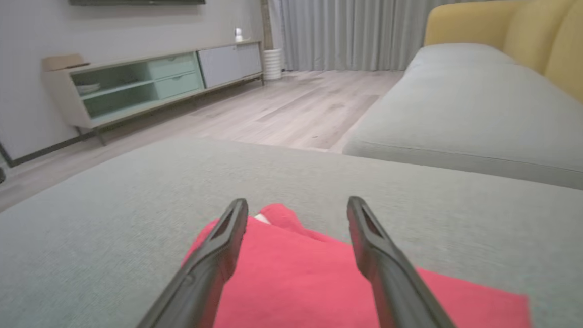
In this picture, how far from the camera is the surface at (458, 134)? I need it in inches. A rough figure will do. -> 19 inches
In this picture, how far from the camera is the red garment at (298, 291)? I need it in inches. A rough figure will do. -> 6 inches
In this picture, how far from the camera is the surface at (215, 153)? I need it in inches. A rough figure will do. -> 18 inches
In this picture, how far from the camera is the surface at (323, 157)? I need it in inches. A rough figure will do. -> 16 inches
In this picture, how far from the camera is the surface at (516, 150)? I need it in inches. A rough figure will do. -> 17 inches
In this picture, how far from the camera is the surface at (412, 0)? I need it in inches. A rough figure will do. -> 117 inches
